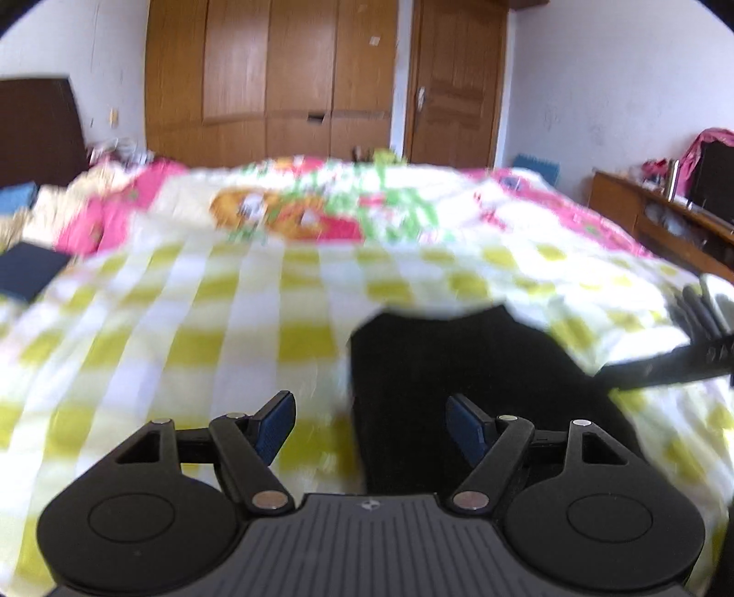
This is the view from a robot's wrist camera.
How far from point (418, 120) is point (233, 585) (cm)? 302.1 cm
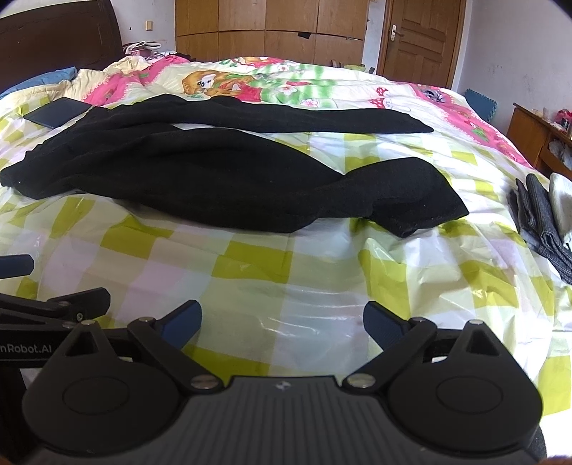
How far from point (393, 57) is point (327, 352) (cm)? 299.7 cm
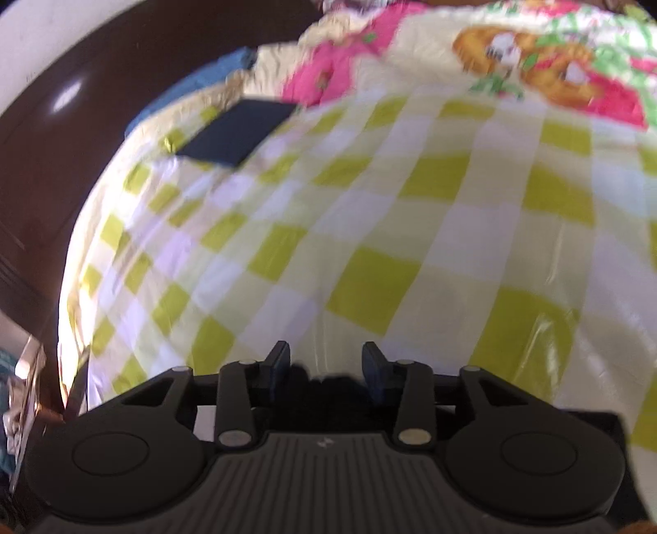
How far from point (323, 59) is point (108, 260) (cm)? 63.2 cm
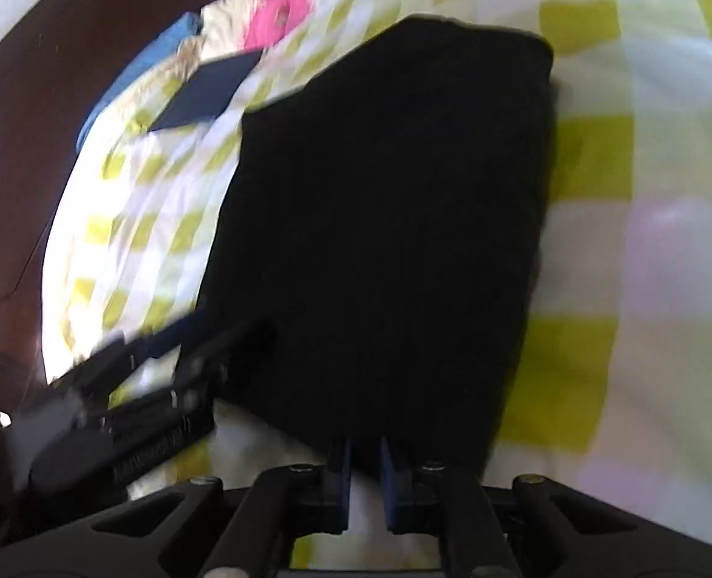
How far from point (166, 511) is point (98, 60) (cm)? 120.5 cm
